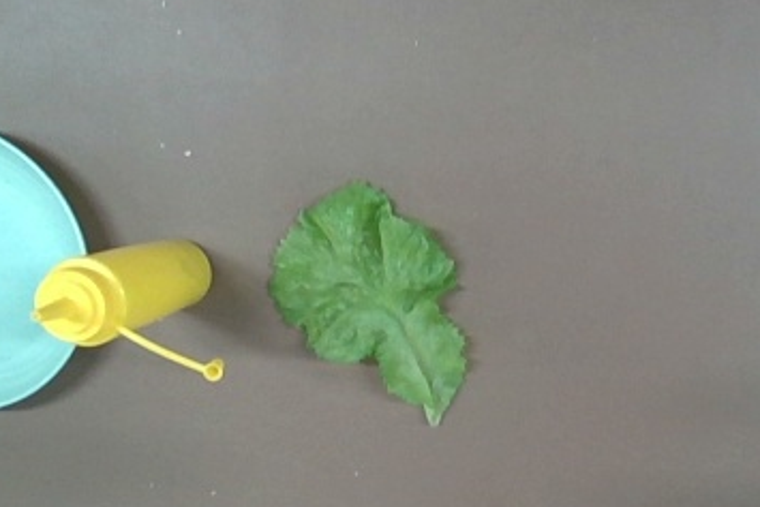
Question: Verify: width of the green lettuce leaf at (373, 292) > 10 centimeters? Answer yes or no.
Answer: Yes

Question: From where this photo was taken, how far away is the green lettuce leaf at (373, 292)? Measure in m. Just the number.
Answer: 0.555

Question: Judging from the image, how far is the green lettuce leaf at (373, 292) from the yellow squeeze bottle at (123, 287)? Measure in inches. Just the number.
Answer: 6.5

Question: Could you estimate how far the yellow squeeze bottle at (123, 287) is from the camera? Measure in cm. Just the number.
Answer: 44.5

